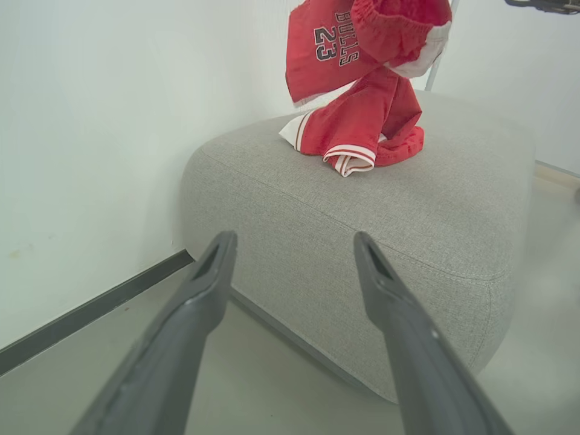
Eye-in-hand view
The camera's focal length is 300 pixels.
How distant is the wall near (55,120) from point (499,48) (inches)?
65.1
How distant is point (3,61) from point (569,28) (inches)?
70.1
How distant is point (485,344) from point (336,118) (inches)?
14.3
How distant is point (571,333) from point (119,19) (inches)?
45.0
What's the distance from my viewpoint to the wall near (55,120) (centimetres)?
40.4
